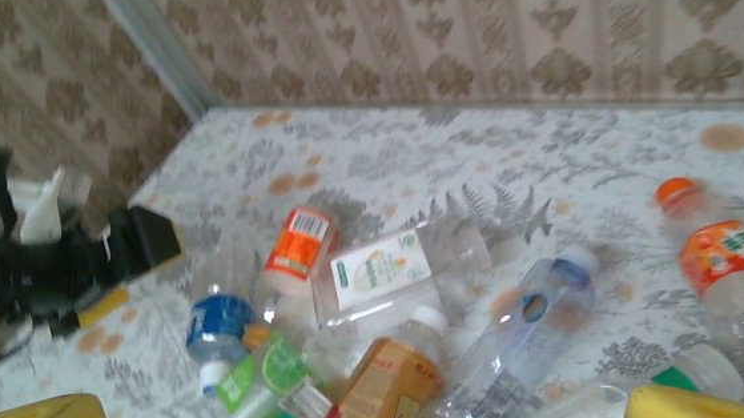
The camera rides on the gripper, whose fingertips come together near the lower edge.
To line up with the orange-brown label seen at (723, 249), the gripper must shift right.
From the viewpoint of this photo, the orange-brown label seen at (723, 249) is 14.3 inches away.
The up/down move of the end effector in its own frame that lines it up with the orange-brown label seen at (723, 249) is 4.0 inches down.
